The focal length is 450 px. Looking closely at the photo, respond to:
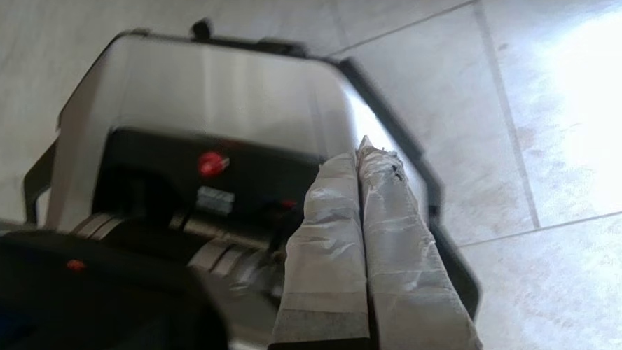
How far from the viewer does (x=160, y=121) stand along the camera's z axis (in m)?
0.50

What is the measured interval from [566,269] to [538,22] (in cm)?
36.7

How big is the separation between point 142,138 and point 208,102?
0.325 ft

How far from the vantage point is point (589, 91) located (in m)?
0.60

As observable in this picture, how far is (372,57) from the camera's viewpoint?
26.73 inches

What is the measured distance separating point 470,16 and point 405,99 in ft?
0.47

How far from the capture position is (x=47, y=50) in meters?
0.86

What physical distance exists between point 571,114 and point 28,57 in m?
0.95

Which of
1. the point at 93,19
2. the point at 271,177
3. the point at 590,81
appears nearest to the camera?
the point at 271,177

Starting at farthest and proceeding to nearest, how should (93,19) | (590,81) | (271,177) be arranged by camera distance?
(93,19) > (590,81) > (271,177)

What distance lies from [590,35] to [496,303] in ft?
1.38

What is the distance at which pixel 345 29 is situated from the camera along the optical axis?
0.68 metres

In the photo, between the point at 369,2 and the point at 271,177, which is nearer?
the point at 271,177

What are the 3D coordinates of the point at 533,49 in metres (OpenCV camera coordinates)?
(0.304, -0.171, 0.607)

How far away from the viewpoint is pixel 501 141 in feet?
2.15

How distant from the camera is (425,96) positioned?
2.203ft

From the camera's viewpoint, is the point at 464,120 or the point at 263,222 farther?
the point at 464,120

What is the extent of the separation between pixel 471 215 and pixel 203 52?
0.47 metres

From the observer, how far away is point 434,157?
69.3 cm

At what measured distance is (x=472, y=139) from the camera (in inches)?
26.24

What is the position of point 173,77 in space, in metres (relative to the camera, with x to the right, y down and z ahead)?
(-0.144, -0.102, 0.480)

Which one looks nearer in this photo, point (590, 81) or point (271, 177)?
point (271, 177)

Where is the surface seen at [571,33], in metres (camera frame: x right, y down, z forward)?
(0.344, -0.186, 0.586)
